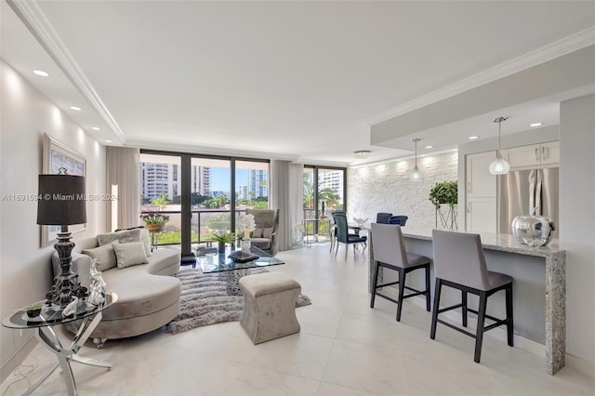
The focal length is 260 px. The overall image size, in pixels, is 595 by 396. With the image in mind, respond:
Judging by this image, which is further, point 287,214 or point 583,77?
point 287,214

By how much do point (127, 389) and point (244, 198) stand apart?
5.02 metres

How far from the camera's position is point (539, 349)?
89.4 inches

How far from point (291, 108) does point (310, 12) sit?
175 cm

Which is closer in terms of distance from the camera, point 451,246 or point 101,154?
point 451,246

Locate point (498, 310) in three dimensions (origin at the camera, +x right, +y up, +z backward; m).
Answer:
(1.97, -1.11, -2.59)

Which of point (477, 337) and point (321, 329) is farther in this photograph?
point (321, 329)

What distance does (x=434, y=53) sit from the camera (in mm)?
2141

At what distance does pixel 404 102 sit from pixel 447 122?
557 mm

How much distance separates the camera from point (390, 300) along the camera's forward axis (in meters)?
3.20

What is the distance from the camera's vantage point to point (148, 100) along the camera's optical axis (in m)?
3.18

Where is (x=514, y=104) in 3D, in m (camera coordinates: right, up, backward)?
(1.90, 0.82, -2.32)

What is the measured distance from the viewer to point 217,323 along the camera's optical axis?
9.11 ft

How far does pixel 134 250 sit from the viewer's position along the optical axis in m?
3.50

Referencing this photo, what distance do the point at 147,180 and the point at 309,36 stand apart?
198 inches

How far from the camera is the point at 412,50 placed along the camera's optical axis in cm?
210

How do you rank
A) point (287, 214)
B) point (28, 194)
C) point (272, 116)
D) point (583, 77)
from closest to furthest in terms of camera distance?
1. point (583, 77)
2. point (28, 194)
3. point (272, 116)
4. point (287, 214)

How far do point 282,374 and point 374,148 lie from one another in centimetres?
499

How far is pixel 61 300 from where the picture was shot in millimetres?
1951

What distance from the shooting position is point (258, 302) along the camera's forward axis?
2.43 meters

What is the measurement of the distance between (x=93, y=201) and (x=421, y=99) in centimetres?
503

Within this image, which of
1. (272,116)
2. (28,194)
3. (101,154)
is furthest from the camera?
(101,154)

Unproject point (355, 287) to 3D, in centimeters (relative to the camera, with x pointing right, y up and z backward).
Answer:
(87, -134, -396)
